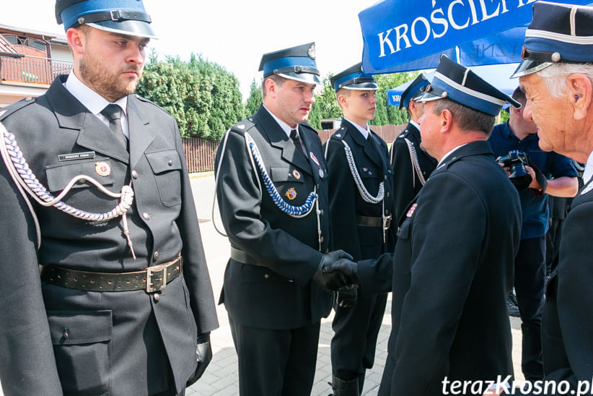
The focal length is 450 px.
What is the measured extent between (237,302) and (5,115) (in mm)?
1474

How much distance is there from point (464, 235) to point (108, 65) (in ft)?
4.92

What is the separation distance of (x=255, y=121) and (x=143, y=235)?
1.16m

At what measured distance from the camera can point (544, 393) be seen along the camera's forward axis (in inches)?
46.9

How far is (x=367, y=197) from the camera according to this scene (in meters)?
3.46

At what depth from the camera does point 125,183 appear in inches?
73.0

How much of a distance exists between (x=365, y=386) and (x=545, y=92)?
2815 mm

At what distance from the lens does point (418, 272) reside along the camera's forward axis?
1.62 metres

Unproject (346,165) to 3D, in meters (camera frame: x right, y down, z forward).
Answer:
(0.38, -0.25, 3.45)

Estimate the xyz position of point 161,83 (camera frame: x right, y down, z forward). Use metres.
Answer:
(-5.92, -5.00, 19.81)

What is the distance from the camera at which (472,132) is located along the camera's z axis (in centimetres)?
189

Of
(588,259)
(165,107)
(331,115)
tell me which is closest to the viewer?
(588,259)

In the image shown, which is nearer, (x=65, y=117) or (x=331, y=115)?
(x=65, y=117)

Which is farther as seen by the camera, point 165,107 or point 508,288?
point 165,107

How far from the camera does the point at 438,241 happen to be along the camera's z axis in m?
1.60

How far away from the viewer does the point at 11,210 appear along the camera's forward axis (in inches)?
62.4

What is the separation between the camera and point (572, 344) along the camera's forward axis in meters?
1.09

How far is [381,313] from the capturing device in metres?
3.55

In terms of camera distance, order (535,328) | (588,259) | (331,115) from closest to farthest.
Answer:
(588,259), (535,328), (331,115)

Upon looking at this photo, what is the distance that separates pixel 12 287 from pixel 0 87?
24.2m

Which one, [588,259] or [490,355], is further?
[490,355]

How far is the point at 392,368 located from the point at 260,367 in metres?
0.87

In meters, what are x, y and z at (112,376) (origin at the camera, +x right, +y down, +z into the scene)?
(-0.70, 0.67, 1.71)
